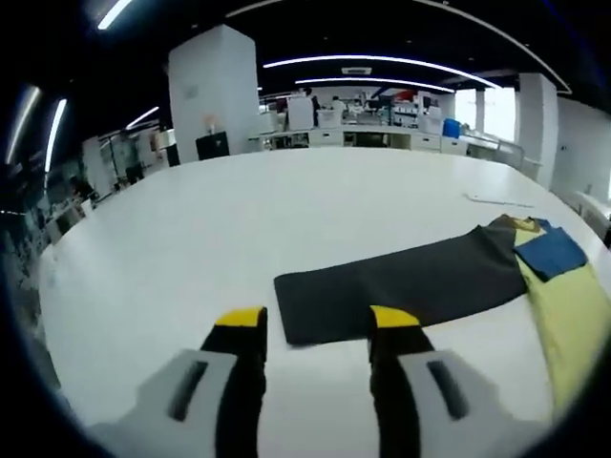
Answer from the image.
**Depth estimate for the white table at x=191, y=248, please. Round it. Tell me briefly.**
28 cm or so.

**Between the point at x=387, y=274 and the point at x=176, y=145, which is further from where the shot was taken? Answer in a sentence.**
The more distant is the point at x=176, y=145.

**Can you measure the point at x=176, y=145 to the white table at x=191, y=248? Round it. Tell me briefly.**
299 cm or so.

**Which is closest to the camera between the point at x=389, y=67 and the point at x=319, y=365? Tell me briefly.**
the point at x=319, y=365

